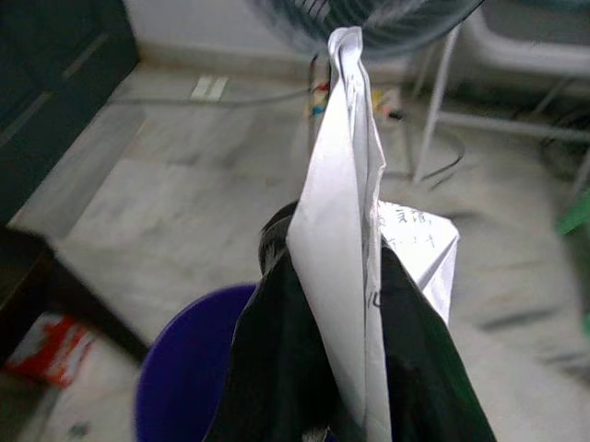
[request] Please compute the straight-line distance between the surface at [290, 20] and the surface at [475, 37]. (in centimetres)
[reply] 53.4
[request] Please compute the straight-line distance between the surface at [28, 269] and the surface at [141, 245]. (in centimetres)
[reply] 50.8
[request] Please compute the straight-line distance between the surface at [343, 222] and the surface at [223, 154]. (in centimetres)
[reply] 100.1
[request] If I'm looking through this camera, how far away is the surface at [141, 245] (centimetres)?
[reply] 86.9
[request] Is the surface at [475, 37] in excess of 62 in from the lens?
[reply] no
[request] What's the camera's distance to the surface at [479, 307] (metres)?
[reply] 0.803
